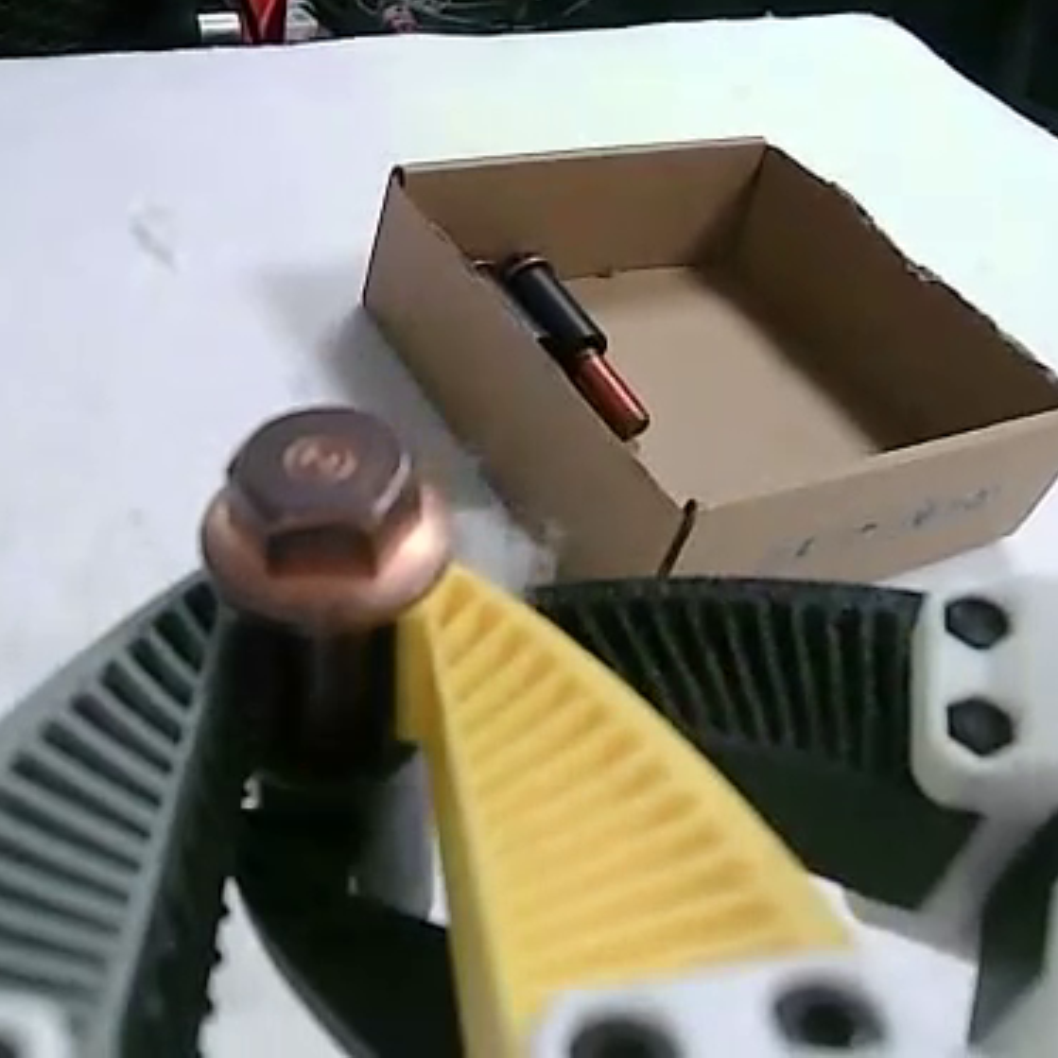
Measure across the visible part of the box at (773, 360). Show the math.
Real size ≈ 18.3 cm
Edges: (403, 357), (1038, 363)
Size in the image = √((1038 − 403)² + (363 − 357)²) = 635 px
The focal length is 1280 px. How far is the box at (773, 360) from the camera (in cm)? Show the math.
Distance from the camera = focal length × real size ÷ size in the image = 1280 × 18.3 ÷ 635 = 36.9 cm
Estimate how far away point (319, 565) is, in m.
0.11
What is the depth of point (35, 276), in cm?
37.7
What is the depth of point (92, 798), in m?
0.09
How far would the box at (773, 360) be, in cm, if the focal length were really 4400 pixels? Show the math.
Distance from the camera = focal length × real size ÷ size in the image = 4400 × 18.3 ÷ 635 = 126.8 cm
